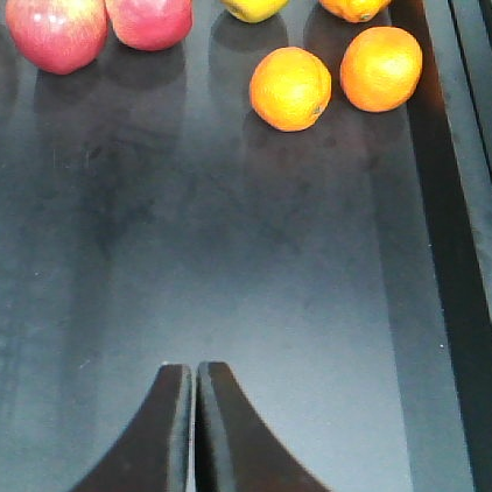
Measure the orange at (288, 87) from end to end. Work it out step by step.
Real size ~ 7.3 cm
Endpoints: (256, 66), (323, 110)
Size in the image = sqrt((323 - 256)**2 + (110 - 66)**2) = 80 px
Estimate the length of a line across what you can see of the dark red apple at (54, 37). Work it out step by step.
Real size ~ 8.7 cm
Endpoints: (12, 37), (106, 37)
Size in the image = 106 - 12 = 94 px
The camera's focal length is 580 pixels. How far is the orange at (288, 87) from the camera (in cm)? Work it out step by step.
Depth = focal length * real size / size in the image = 580 * 7.3 / 80 = 52.9 cm
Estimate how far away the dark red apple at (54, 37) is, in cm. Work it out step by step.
Depth = focal length * real size / size in the image = 580 * 8.7 / 94 = 53.7 cm
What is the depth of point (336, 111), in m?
0.569
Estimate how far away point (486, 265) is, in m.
0.436
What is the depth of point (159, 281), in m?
0.497
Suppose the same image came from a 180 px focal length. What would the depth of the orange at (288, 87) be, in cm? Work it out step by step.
Depth = focal length * real size / size in the image = 180 * 7.3 / 80 = 16.4 cm
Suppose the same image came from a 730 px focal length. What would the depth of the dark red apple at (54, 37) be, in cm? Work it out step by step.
Depth = focal length * real size / size in the image = 730 * 8.7 / 94 = 67.6 cm
